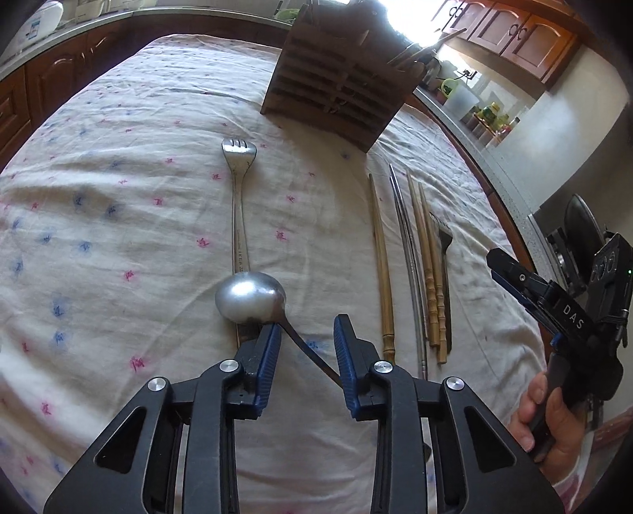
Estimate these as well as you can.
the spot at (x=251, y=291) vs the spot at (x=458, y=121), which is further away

The spot at (x=458, y=121).

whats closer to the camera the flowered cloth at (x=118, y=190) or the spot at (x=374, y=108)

The flowered cloth at (x=118, y=190).

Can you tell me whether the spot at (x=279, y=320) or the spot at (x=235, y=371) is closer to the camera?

The spot at (x=235, y=371).

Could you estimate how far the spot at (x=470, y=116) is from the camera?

831 millimeters.

